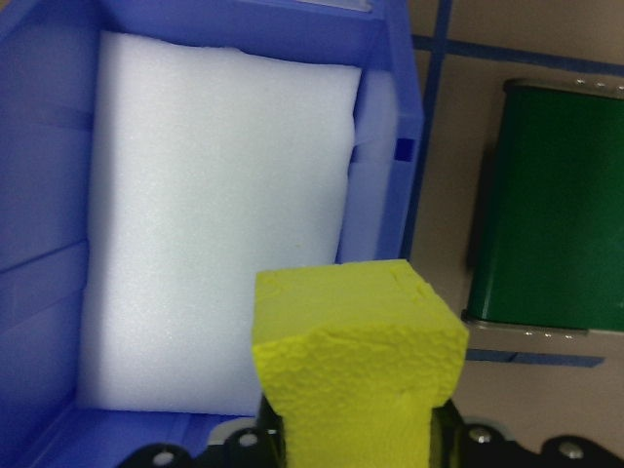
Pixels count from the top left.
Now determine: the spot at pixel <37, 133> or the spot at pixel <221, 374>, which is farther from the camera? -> the spot at pixel <221, 374>
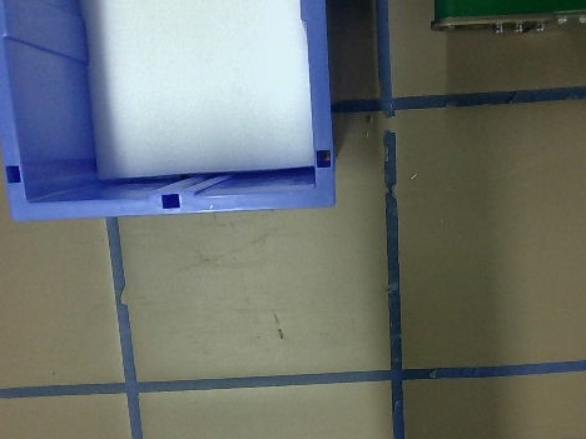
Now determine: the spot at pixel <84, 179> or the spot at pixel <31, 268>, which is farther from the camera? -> the spot at pixel <31, 268>
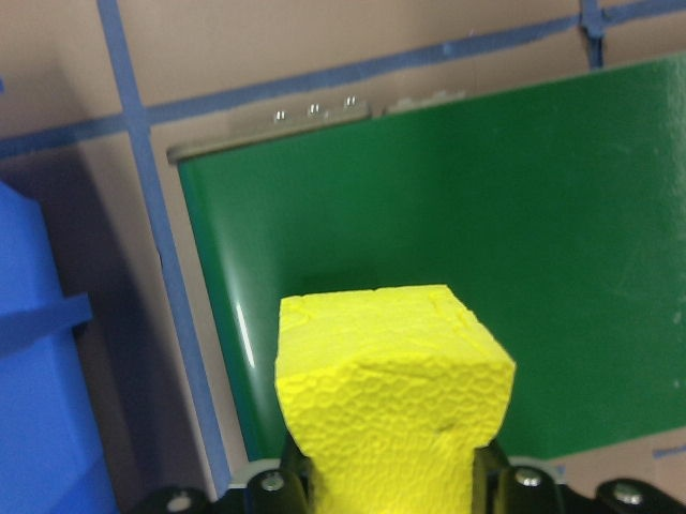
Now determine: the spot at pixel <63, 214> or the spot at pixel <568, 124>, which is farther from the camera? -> the spot at pixel <63, 214>
